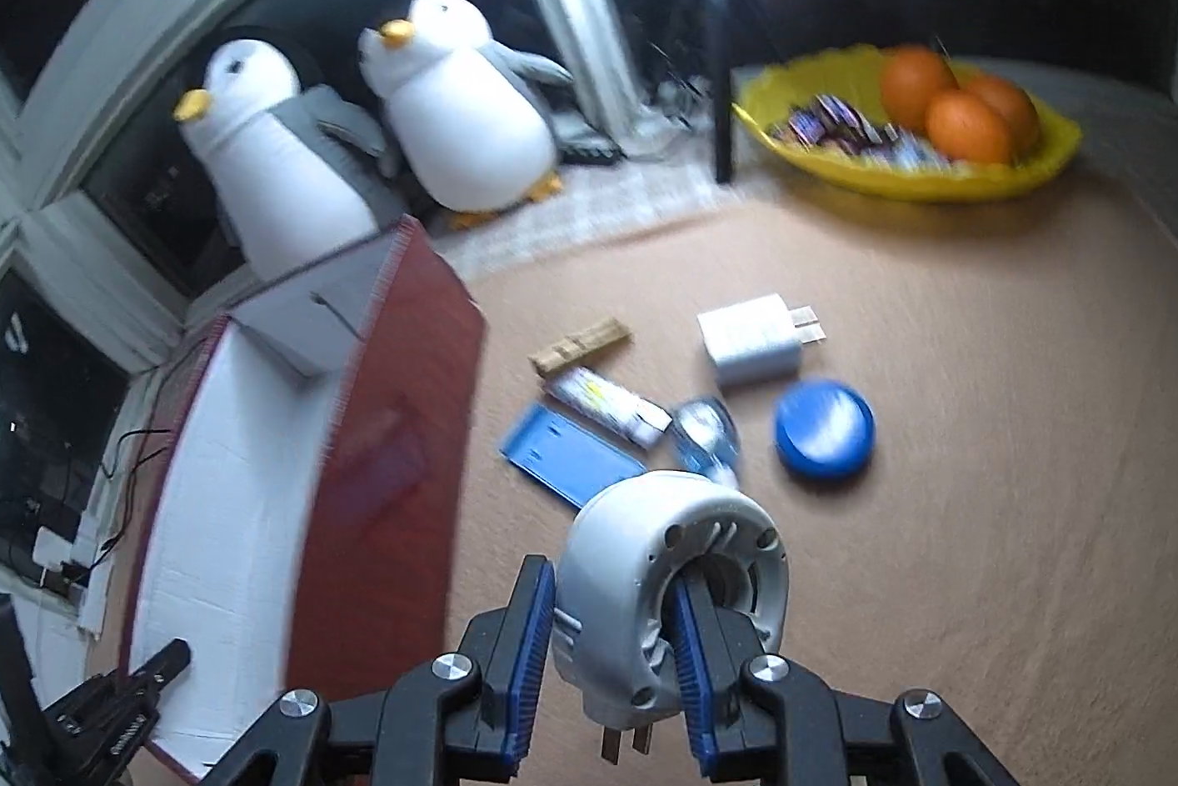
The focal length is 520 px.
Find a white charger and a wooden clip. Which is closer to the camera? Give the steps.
White charger: pixel (753, 351), depth ≈ 25.0 cm
Wooden clip: pixel (580, 344), depth ≈ 29.0 cm
Comparison: 25.0 < 29.0
Closer to the camera: white charger
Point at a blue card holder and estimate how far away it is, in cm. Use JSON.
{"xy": [566, 453], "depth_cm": 27.5}
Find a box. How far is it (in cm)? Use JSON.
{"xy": [391, 468], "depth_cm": 22.4}
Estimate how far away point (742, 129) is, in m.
0.387
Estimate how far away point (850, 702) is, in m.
0.070
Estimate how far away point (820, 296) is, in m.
0.280
